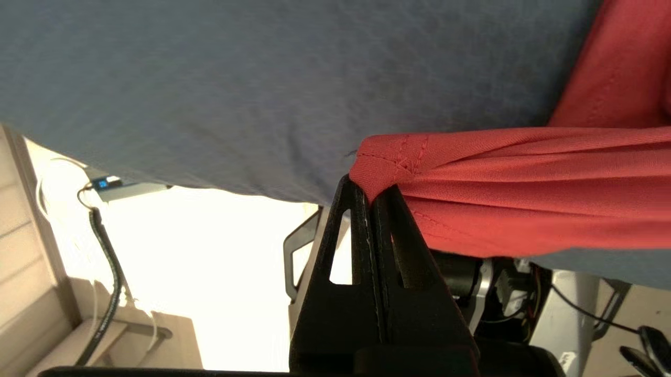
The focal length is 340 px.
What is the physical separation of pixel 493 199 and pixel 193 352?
49.88 inches

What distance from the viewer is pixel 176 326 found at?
112.3cm

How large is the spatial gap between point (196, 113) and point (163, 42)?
0.035 m

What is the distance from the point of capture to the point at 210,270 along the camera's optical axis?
98.5 centimetres

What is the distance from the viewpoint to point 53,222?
1020 mm

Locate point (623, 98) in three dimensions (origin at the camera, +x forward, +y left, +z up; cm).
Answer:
(12.8, -10.9, 3.6)

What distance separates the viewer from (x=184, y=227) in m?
0.933

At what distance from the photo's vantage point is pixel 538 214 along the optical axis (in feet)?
0.468

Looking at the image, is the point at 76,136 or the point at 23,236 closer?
the point at 76,136

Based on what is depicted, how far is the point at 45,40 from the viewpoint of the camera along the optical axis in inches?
7.04

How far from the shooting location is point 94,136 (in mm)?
208

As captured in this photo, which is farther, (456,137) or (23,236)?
(23,236)

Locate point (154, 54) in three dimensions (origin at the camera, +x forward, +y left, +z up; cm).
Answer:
(16.4, 8.6, 6.7)

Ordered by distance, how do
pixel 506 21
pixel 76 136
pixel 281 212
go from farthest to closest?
pixel 281 212 > pixel 76 136 > pixel 506 21

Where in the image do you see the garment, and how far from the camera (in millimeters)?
(524, 178), 131 millimeters

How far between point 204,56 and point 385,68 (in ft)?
0.267

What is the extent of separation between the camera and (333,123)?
0.158 meters

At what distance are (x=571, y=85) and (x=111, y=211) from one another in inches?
42.57
